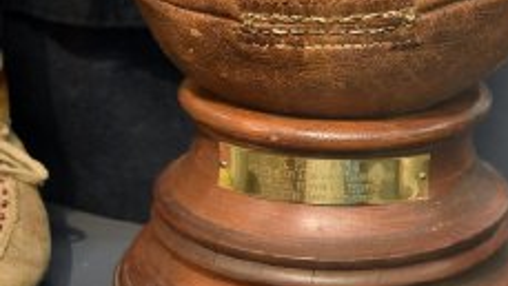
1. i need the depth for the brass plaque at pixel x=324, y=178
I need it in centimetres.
It's about 98.8 cm away.
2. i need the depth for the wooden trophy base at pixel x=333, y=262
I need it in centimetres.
It's about 98.0 cm away.
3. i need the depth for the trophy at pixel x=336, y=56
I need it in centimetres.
It's about 94.4 cm away.
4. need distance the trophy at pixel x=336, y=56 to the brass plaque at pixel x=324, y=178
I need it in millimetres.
My estimate is 81 mm.
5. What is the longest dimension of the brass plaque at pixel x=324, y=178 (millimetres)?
It comes to about 117 mm.
